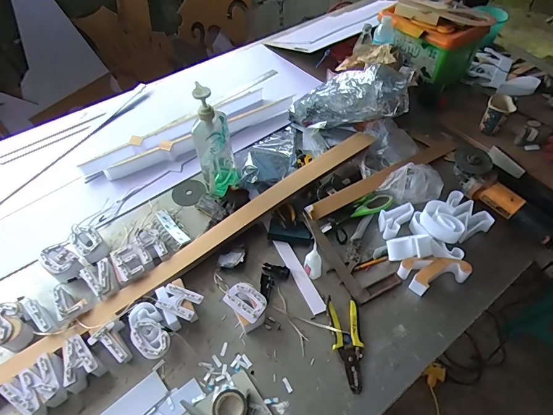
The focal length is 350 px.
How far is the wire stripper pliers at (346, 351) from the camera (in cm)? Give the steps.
Edge pixels: (349, 301), (361, 391)
Physical size across the view ≈ 17.2 cm
Size in pixels = √((361 − 349)² + (391 − 301)²) = 91 px
Distance from the camera = focal length × physical size ÷ size in pixels = 350 × 17.2 ÷ 91 = 66.2 cm
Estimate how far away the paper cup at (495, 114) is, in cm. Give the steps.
Edge pixels: (510, 96), (479, 130)
Physical size across the view ≈ 13.0 cm
Size in pixels = √((510 − 479)² + (130 − 96)²) = 46 px
Distance from the camera = focal length × physical size ÷ size in pixels = 350 × 13.0 ÷ 46 = 98.9 cm
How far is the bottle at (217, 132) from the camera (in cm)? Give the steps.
Edge pixels: (197, 81), (221, 198)
Physical size across the view ≈ 28.0 cm
Size in pixels = √((221 − 197)² + (198 − 81)²) = 119 px
Distance from the camera = focal length × physical size ÷ size in pixels = 350 × 28.0 ÷ 119 = 82.4 cm
